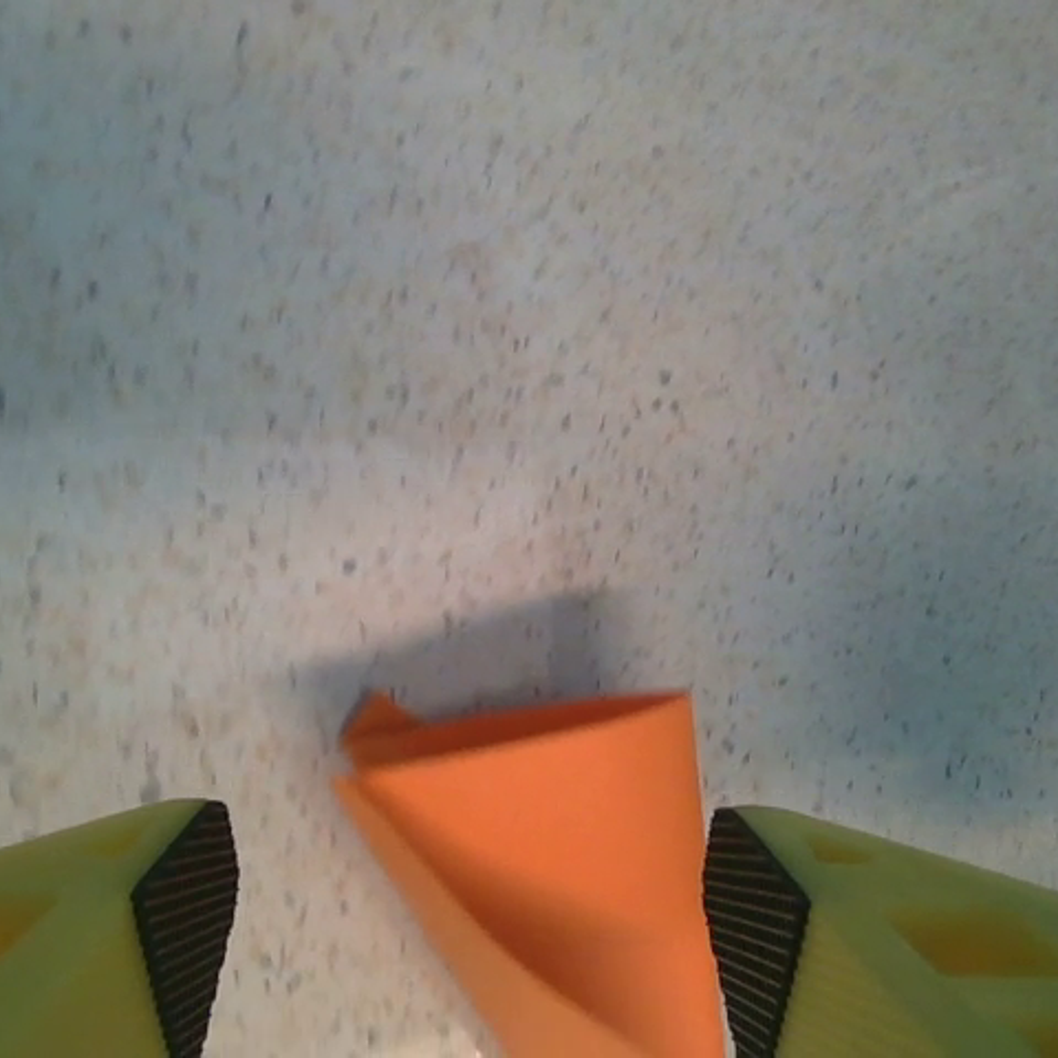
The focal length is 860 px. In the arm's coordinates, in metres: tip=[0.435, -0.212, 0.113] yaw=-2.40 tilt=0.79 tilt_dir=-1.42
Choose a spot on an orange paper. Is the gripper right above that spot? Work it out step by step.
Orange paper: at (534, 832)
Going straight down, the gripper lands at: (241, 756)
Gap right in the picture ~ 0.053 m
Gap up in the picture ~ -0.015 m
Picture right, in the arm's axes = (cos(yaw), sin(yaw)) = (cos(-2.40), sin(-2.40)) = (-0.737, -0.675)
Picture up, in the arm's axes = (-sin(yaw), cos(yaw)) = (0.675, -0.737)
Move = gap right * picture right + gap up * picture up = 0.053 * (-0.737, -0.675) + (-0.015) * (0.675, -0.737) = (-0.049, -0.025) m
Target = tip + move = (0.435, -0.212) + (-0.049, -0.025) = (0.386, -0.237) m
Distance to move = sqrt((-0.049)**2 + (-0.025)**2) = 0.055 m
Lined up (within 0.02 m)? 0.055 >= 0.02, so no
